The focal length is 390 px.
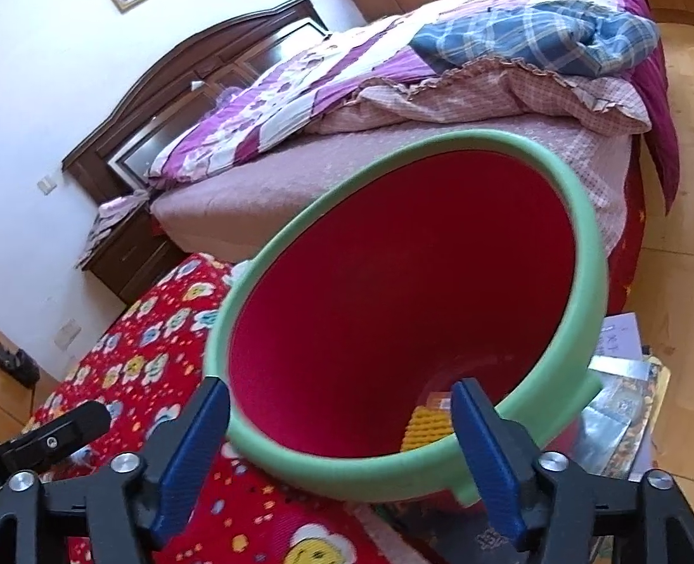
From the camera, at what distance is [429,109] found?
23.25 inches

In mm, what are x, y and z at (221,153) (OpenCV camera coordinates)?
(-462, -473, 1342)

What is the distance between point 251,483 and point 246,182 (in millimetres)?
969

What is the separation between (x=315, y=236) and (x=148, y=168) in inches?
75.99

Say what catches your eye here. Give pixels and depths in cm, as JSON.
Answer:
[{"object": "bin", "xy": [409, 316], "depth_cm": 36.0}]

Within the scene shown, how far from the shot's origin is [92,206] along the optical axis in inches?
70.89

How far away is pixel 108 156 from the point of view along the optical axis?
178.7cm

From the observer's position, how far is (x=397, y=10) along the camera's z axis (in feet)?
8.50

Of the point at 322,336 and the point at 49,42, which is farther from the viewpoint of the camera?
the point at 49,42

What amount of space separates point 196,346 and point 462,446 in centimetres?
25.8

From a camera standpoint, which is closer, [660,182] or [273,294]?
[273,294]

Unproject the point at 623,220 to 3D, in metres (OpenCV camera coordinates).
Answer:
(0.356, -0.079, 0.408)

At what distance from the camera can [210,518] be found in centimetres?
17.2

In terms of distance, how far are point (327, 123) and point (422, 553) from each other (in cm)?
89.1

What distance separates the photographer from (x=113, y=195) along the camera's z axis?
6.063 feet

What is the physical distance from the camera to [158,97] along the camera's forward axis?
1.91 m

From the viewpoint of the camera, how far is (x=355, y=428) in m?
0.33

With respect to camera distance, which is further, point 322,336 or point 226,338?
point 322,336
